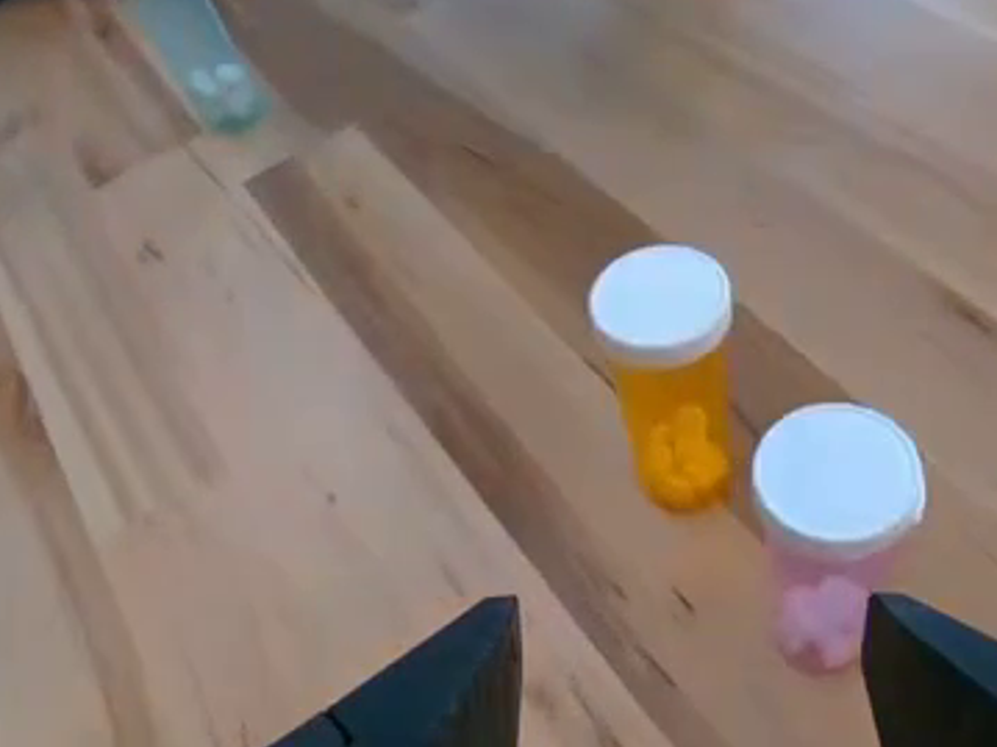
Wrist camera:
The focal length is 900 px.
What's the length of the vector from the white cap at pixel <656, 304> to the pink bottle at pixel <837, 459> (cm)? 4.5 cm
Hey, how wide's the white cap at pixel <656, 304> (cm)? 2.6 cm
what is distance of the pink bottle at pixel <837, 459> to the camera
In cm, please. 14.6 cm
